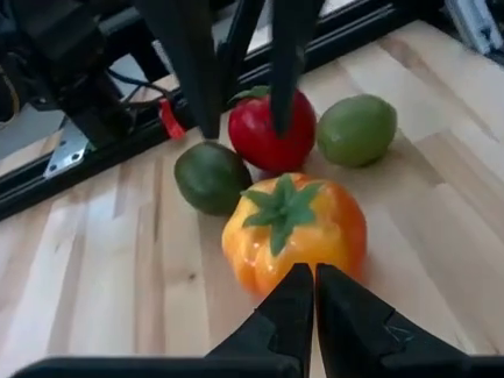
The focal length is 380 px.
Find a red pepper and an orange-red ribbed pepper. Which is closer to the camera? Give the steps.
Red pepper: at (274, 152), depth: about 28.0 cm
Orange-red ribbed pepper: at (297, 222), depth: about 18.2 cm
Comparison: 18.2 < 28.0
Closer: orange-red ribbed pepper
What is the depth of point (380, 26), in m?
0.396
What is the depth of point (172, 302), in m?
0.261
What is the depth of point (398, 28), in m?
0.398
